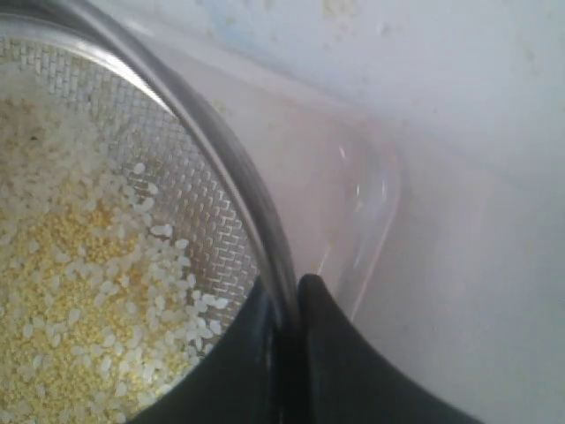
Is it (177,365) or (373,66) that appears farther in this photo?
(373,66)

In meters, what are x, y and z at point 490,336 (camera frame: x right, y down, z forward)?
(0.079, 0.054, 0.166)

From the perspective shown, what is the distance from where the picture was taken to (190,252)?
0.140m

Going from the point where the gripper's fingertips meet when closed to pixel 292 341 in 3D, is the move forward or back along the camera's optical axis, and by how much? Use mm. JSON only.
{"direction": "back", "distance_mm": 28}

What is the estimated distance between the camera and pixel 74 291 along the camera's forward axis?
142mm

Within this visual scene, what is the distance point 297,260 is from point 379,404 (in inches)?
4.29

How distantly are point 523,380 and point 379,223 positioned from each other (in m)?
0.078

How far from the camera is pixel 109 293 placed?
0.462 ft

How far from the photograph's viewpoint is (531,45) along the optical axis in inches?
6.67

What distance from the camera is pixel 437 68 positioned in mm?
173

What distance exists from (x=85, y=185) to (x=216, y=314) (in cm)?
6.0

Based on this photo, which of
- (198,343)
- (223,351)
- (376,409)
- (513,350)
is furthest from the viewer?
(513,350)

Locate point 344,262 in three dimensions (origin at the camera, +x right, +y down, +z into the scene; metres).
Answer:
(0.025, 0.027, 0.172)

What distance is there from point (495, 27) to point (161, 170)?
13.8cm

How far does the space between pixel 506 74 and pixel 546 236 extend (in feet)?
0.209

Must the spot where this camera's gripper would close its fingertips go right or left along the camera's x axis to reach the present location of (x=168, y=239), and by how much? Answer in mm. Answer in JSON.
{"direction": "left", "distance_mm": 38}

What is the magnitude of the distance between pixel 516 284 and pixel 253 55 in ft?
0.448

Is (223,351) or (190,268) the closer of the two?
(223,351)

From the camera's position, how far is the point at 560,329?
16.4 centimetres

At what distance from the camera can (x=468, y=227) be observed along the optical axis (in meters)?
0.169

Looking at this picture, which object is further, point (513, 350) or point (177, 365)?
point (513, 350)

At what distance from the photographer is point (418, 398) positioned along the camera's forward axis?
6.3cm

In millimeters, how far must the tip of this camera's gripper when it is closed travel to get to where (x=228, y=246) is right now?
30

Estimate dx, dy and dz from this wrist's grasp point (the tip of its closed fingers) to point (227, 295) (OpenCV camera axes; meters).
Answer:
(-0.019, -0.002, 0.017)

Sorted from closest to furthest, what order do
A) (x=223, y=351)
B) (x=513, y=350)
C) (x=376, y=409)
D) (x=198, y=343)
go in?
(x=376, y=409) → (x=223, y=351) → (x=198, y=343) → (x=513, y=350)

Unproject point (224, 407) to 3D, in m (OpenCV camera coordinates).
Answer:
(-0.008, 0.031, 0.063)

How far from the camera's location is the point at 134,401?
13.8 centimetres
